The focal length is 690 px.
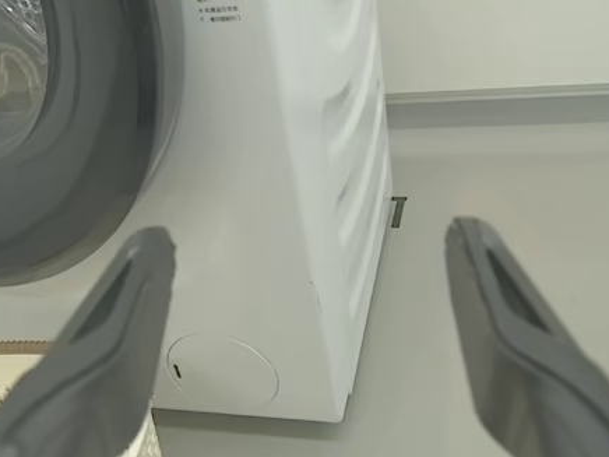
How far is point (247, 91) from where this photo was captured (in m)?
0.489

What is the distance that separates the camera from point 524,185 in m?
1.037

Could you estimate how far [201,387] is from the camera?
2.284 ft

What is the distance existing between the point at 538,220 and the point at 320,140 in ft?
1.633

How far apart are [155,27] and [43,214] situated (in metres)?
0.194

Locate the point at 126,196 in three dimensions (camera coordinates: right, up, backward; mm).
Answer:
(-129, 24, -507)

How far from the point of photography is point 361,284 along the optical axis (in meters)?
0.778

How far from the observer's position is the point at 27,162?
545mm

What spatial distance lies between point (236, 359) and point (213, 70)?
290mm

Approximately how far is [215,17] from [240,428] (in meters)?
0.439

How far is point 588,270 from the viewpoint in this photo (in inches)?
33.72

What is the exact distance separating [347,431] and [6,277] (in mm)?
354

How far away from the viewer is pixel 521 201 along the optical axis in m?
0.999

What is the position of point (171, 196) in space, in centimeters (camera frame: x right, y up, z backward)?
(-10.7, 2.6, -56.1)

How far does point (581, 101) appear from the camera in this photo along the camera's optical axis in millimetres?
1236

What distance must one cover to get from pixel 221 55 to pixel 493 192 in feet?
2.138

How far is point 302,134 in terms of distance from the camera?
0.526 metres

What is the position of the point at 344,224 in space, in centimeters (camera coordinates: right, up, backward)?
(3.8, 0.5, -66.6)
